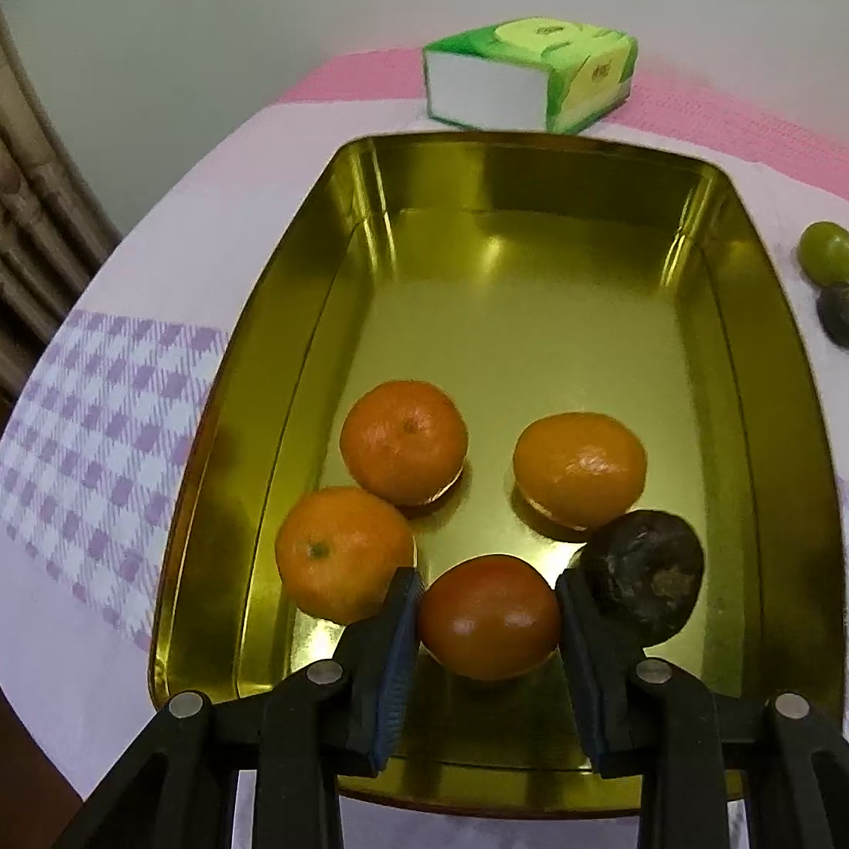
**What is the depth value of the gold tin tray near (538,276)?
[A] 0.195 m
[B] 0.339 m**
[A] 0.195 m

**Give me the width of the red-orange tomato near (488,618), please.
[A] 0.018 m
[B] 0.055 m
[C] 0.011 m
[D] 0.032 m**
[D] 0.032 m

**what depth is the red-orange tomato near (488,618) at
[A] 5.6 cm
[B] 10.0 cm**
[B] 10.0 cm

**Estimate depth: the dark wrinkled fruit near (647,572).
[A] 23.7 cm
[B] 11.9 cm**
[B] 11.9 cm

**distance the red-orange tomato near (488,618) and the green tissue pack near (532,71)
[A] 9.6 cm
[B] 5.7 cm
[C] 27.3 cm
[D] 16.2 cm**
[C] 27.3 cm

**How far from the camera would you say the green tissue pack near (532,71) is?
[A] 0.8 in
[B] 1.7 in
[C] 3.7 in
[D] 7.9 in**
[D] 7.9 in

